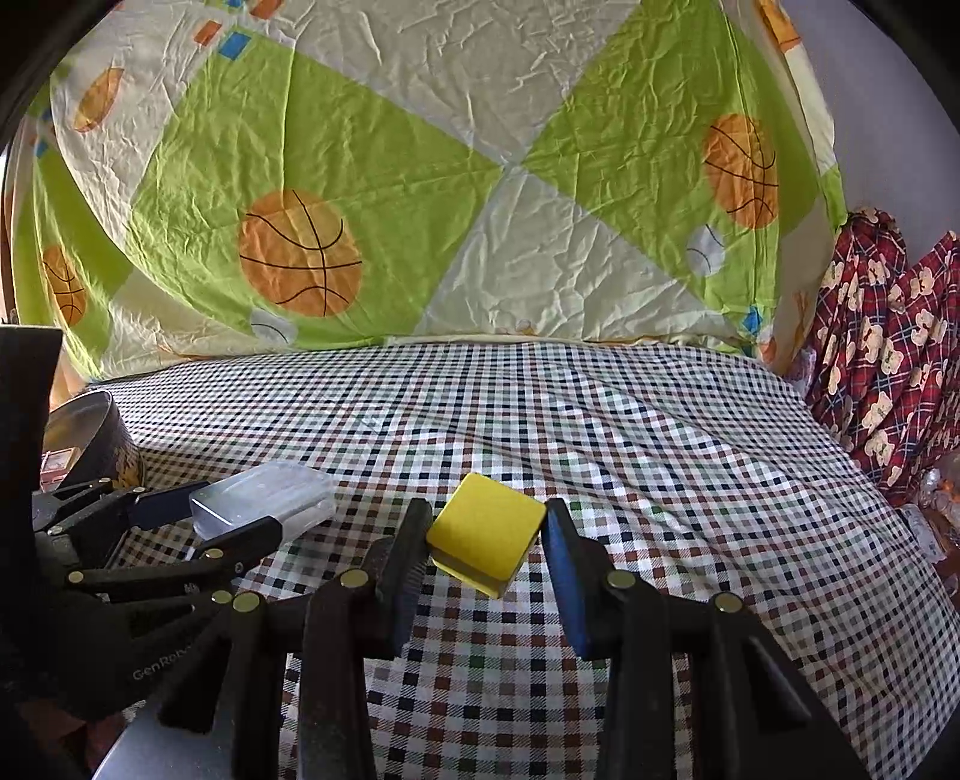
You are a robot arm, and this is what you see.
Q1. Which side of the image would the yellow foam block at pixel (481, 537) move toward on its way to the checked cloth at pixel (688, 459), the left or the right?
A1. Right

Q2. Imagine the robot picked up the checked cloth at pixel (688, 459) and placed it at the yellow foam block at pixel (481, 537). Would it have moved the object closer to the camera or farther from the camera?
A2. Closer

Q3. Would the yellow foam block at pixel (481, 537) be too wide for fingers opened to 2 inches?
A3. No

